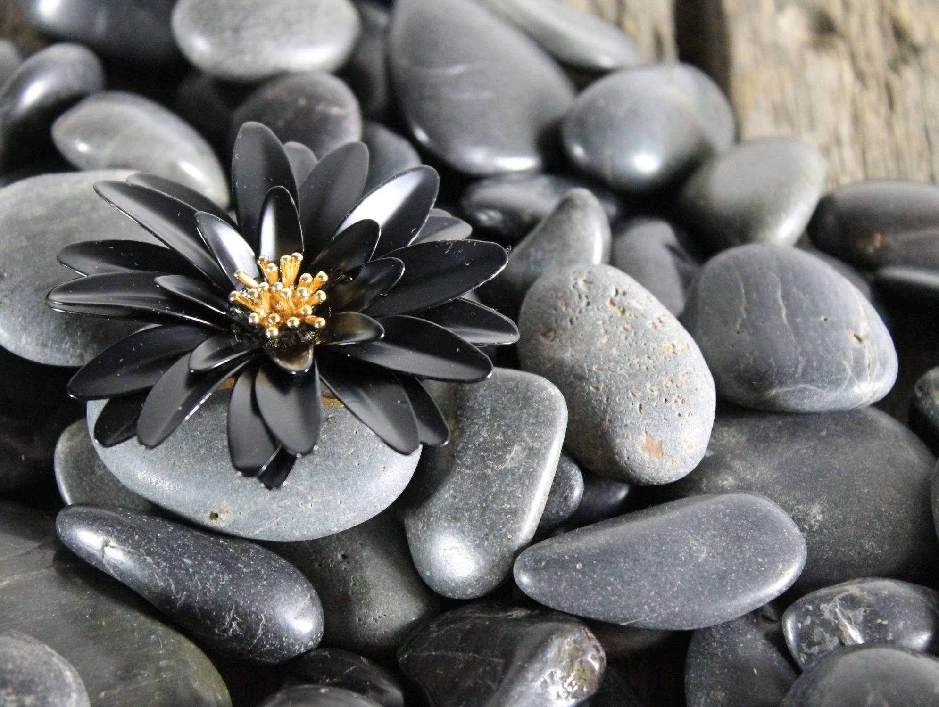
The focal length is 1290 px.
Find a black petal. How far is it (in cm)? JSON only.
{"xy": [128, 299], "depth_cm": 17.5}
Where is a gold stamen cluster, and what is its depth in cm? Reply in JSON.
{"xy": [281, 295], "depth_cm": 18.1}
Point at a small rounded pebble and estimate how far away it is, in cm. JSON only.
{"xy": [789, 332], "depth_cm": 20.3}
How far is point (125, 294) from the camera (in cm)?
17.6
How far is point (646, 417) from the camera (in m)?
0.192
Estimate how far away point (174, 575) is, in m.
0.177
